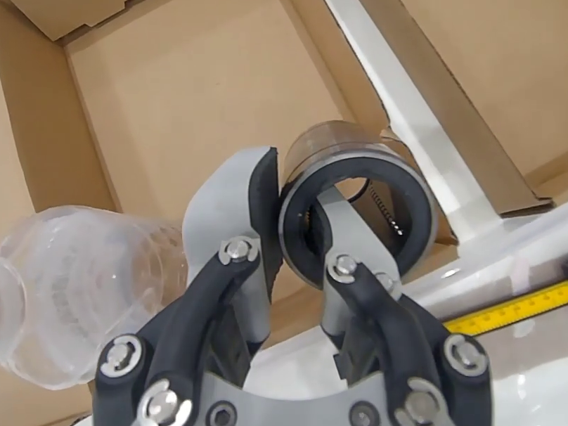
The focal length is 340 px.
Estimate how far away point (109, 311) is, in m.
0.113
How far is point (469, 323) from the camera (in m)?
0.213
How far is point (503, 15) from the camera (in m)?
0.257
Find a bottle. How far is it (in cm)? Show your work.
Position in the image: (76, 277)
Opposite edges: (32, 216), (32, 382)
Size in the image = 382 - 216 = 166 px
Actual size ≈ 5.5 cm
Depth = focal length * actual size / size in the image = 340 * 5.5 / 166 = 11.3 cm
